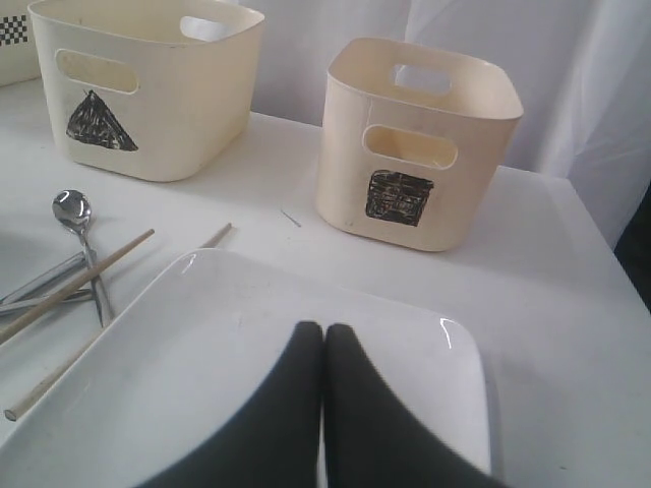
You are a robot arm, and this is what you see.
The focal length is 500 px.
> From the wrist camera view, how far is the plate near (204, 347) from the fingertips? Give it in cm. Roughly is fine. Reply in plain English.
Approximately 24 cm.
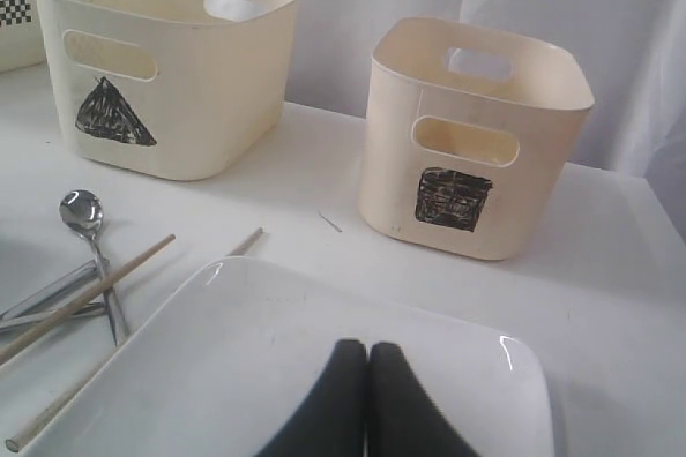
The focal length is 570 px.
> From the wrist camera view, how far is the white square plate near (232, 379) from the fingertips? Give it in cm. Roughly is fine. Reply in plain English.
Approximately 23 cm.
